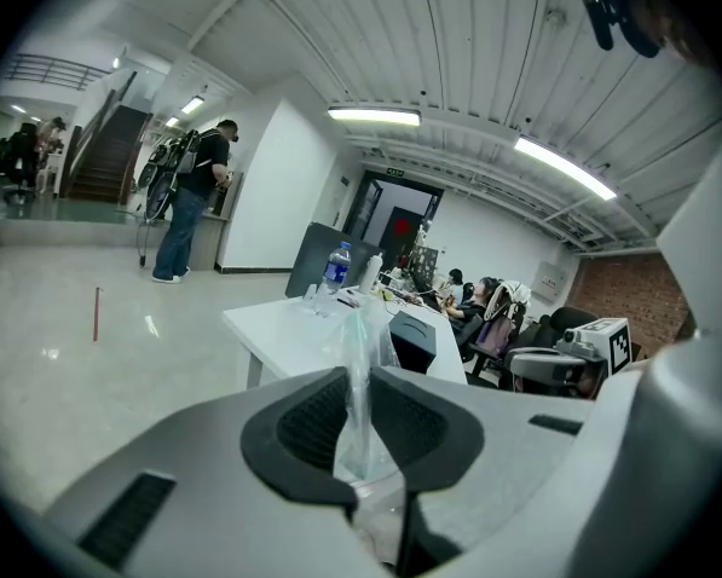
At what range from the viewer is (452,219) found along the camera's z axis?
3.263 meters

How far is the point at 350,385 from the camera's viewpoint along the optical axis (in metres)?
0.099

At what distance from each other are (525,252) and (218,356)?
451.6 cm

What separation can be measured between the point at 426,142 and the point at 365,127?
1025 mm

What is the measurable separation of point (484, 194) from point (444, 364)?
3443 millimetres

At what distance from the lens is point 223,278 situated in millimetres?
2004

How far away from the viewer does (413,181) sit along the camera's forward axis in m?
3.557

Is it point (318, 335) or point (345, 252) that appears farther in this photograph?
point (345, 252)

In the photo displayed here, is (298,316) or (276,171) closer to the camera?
(298,316)

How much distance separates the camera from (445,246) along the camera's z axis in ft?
11.029

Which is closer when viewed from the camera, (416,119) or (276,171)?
(416,119)

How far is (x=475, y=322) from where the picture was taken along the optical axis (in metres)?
1.403

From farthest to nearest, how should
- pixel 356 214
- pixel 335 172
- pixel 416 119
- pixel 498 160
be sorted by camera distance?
pixel 356 214, pixel 335 172, pixel 498 160, pixel 416 119

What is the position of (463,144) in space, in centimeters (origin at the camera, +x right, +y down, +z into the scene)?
(148.1, -205.2, 198.1)

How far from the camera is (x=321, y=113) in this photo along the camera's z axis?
6.621 ft

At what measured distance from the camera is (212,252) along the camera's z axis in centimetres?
195.3

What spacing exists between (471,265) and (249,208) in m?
3.771

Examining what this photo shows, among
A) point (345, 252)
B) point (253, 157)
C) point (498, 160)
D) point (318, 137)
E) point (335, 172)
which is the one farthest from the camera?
point (335, 172)

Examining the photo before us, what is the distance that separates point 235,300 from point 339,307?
5.353ft

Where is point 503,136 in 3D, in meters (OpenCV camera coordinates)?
(1.551, -1.632, 1.298)

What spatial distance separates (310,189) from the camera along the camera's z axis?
2.735 metres

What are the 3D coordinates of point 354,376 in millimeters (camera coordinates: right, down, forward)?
(-3, 51, 100)

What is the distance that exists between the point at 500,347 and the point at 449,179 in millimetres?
3029
